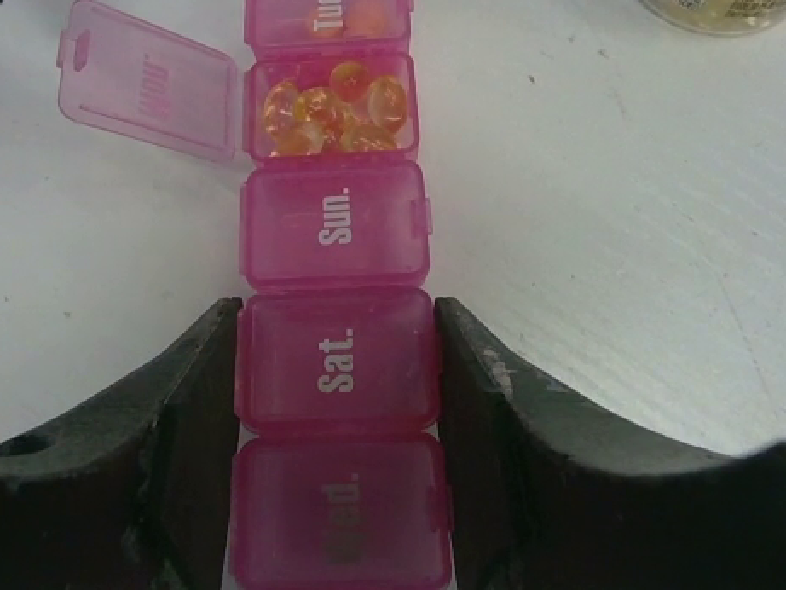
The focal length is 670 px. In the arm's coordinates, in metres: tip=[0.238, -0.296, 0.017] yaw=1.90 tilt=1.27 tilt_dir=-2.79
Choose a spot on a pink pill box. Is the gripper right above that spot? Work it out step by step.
Pink pill box: pixel (336, 519)
Going straight down, the gripper lands at: (339, 313)
Error right in the picture ≈ 0.000 m
Error up in the picture ≈ -0.042 m
Picture right, in the arm's axes = (cos(yaw), sin(yaw)) = (cos(1.90), sin(1.90)) = (-0.323, 0.946)
Picture up, in the arm's axes = (-sin(yaw), cos(yaw)) = (-0.946, -0.323)
Move = error right · picture right + error up · picture up = 0.000 · (-0.323, 0.946) + (-0.042) · (-0.946, -0.323) = (0.040, 0.014) m
Target = tip + move = (0.238, -0.296) + (0.040, 0.014) = (0.278, -0.282) m
Distance to move = √(0.040² + 0.014²) = 0.042 m
Lined up (within 0.02 m)? 0.042 ≥ 0.02, so no
